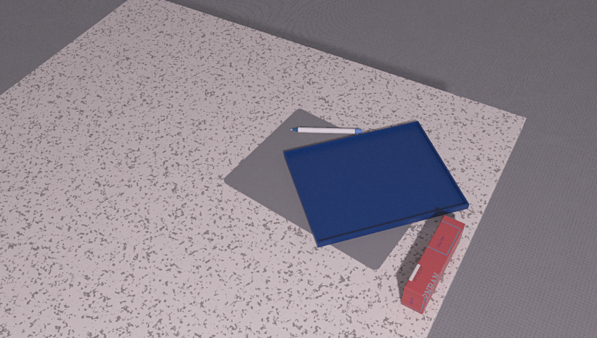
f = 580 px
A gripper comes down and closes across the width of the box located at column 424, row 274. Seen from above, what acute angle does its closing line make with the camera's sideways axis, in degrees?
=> 34
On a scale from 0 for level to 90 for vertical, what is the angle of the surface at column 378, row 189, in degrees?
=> 0
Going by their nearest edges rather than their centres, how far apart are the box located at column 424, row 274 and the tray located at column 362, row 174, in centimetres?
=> 3
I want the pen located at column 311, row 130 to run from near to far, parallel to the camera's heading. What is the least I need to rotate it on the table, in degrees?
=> 84
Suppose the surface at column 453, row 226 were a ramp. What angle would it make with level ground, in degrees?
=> 0
